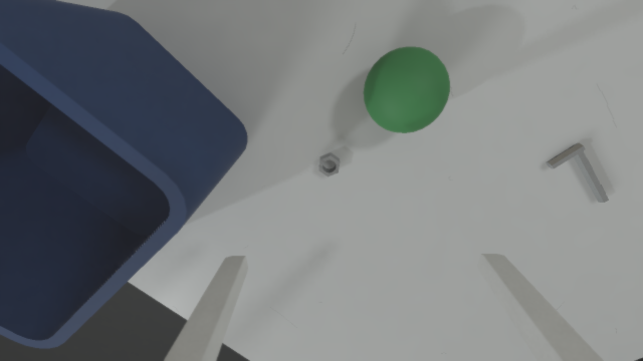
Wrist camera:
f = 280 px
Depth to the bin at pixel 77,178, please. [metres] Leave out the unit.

0.191

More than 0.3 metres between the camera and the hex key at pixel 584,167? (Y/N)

N

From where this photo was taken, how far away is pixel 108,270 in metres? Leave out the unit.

0.177

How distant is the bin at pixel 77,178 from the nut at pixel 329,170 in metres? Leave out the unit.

0.171

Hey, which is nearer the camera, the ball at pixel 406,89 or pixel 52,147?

ball at pixel 406,89

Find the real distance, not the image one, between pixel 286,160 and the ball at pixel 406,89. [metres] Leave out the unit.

0.090

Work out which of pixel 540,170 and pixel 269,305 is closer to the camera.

pixel 540,170

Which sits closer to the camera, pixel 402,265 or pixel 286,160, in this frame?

pixel 286,160

